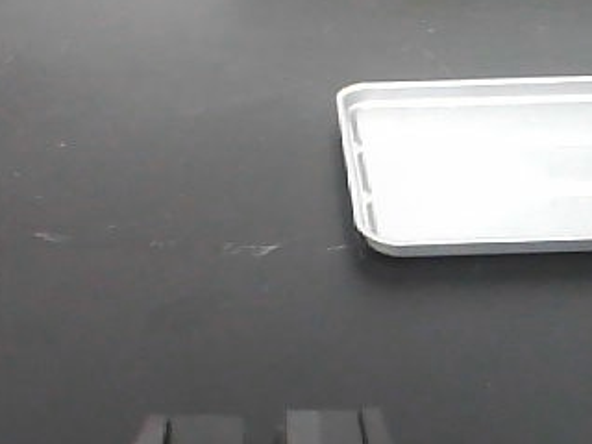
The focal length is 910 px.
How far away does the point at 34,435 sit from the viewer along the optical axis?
29.8 cm

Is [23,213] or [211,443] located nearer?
[211,443]

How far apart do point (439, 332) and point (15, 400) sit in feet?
0.50

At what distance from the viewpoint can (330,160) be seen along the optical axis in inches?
17.48

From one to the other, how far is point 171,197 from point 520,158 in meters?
0.17

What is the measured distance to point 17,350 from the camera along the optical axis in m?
0.33

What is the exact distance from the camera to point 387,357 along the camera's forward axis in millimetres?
326

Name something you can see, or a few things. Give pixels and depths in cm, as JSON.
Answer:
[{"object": "tray", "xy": [431, 174], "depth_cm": 42.1}]

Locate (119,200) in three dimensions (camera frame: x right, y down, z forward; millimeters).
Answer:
(-81, -10, 415)

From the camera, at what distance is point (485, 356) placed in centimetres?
32.7

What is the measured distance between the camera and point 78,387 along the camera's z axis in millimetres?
316

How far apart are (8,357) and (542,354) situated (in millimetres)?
192

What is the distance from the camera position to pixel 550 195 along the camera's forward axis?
0.41 meters

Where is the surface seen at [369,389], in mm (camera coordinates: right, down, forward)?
(25, 58, 314)

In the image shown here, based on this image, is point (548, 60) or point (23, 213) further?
point (548, 60)

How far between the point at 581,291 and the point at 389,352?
0.275 feet

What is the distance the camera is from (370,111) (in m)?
0.47

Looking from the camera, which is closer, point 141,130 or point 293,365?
point 293,365
